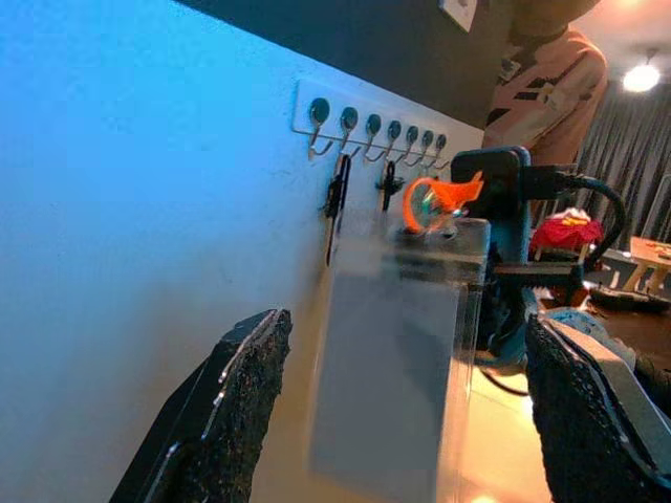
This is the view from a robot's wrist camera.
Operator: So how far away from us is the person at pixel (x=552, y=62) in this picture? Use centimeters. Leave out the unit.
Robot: 91.3
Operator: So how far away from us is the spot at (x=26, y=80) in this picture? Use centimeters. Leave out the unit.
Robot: 19.8
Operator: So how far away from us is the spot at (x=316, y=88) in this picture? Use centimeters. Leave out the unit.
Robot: 35.2
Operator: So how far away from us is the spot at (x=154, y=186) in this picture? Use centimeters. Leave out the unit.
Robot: 26.3
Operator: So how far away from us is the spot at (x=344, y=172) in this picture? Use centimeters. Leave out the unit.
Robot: 41.8
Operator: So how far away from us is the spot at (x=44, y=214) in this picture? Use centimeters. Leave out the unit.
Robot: 21.7
